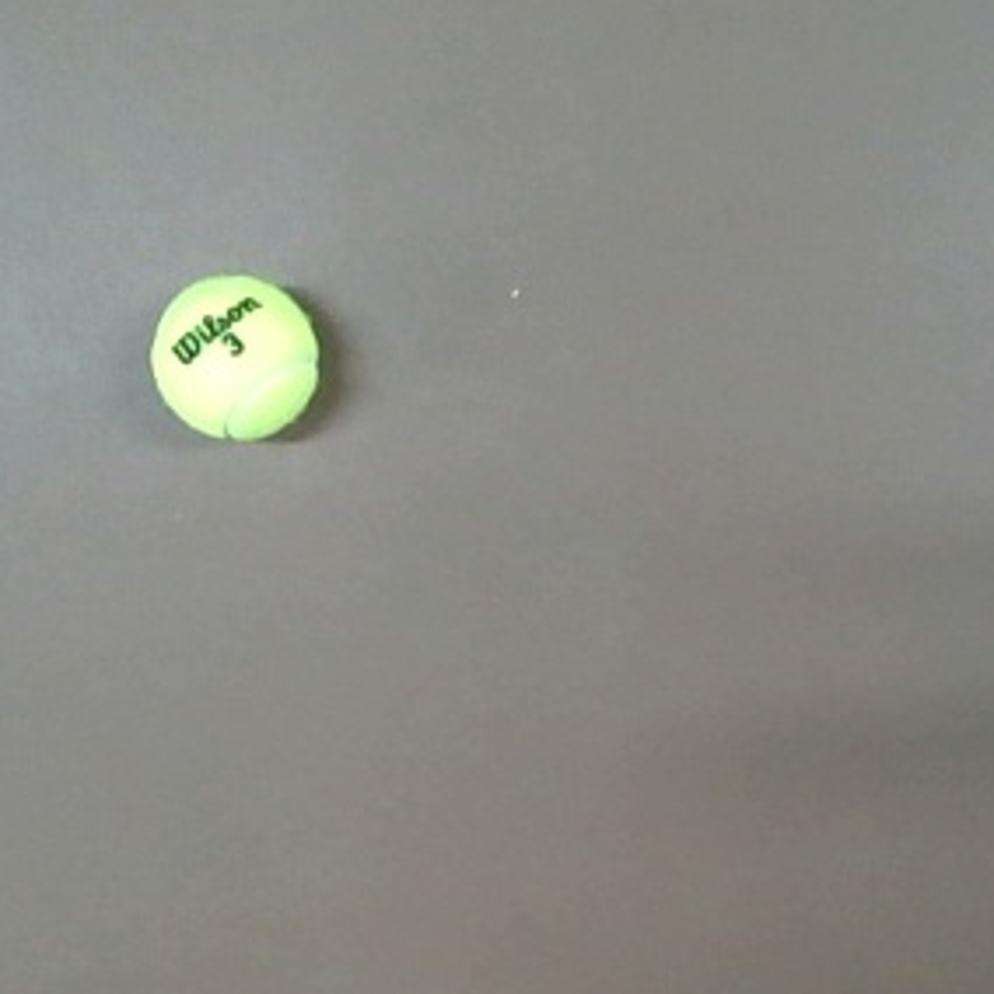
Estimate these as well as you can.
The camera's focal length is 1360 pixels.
Would you mind estimating how wide the ball @ <232, 348> is, in cm?
Measured across, the ball @ <232, 348> comes to 6.7 centimeters.
distance from camera to the ball @ <232, 348>, in cm?
The camera sees the ball @ <232, 348> at a depth of 55.1 centimeters.
